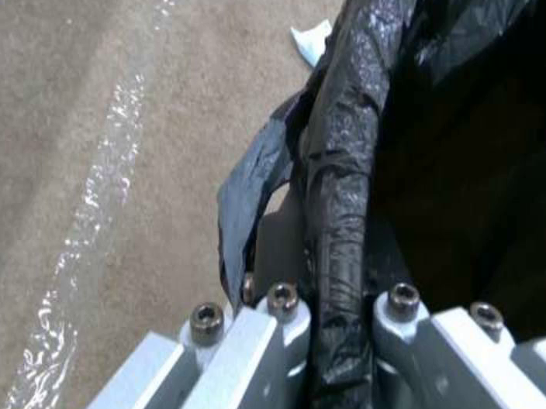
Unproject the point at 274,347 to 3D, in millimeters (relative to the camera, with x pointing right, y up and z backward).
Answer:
(1, -25, -87)

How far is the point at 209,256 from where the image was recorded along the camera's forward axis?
48.7cm

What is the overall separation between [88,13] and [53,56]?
83 mm

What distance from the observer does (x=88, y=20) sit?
0.57 m

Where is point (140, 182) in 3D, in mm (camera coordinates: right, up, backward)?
(-172, 21, -499)

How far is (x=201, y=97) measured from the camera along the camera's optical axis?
581 millimetres

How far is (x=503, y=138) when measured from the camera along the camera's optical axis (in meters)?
0.18

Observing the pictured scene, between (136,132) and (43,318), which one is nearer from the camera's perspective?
(43,318)

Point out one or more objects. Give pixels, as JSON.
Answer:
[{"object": "trash bin", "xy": [347, 185]}]

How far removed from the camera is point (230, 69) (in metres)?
0.62

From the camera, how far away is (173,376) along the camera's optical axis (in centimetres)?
8.1

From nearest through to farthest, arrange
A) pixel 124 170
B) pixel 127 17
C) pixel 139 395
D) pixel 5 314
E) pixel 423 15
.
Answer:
pixel 139 395 < pixel 423 15 < pixel 5 314 < pixel 124 170 < pixel 127 17

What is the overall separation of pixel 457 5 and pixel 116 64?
0.52 metres

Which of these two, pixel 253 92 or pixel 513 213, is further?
pixel 253 92

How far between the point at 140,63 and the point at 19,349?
0.33 metres

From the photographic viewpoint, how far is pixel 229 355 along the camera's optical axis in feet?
0.26

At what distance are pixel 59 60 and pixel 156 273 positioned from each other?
0.896 feet

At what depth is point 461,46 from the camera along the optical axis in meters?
0.15
